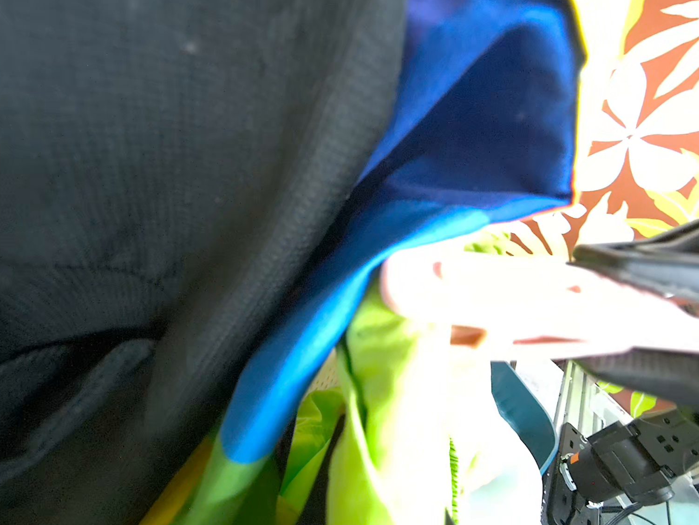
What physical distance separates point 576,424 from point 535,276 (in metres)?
0.733

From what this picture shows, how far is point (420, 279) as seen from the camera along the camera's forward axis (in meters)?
0.060

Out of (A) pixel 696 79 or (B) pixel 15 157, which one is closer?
(B) pixel 15 157

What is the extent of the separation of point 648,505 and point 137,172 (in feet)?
1.995

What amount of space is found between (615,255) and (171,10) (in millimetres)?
90

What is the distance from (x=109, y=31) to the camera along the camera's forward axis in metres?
0.049

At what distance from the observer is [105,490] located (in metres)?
0.080

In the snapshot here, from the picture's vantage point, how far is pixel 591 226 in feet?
2.047

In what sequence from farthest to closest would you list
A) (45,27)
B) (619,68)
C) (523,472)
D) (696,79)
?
1. (619,68)
2. (696,79)
3. (523,472)
4. (45,27)

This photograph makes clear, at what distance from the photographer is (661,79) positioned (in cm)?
50.2

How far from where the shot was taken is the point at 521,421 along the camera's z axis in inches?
19.38

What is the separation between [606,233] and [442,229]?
2.464 feet

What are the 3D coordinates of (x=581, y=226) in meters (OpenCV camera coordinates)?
(0.497, -0.072, 0.635)

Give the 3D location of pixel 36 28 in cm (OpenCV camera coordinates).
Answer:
(-4.4, -3.1, 4.7)

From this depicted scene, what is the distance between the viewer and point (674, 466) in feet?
1.159

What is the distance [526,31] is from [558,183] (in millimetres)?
28

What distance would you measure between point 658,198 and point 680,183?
0.036 metres

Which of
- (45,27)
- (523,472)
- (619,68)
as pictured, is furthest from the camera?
(619,68)

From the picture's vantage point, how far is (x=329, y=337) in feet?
0.210

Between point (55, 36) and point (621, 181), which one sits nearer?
point (55, 36)

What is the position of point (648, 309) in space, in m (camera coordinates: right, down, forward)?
(0.059, 0.009, 0.058)

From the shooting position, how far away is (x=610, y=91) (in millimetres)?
549
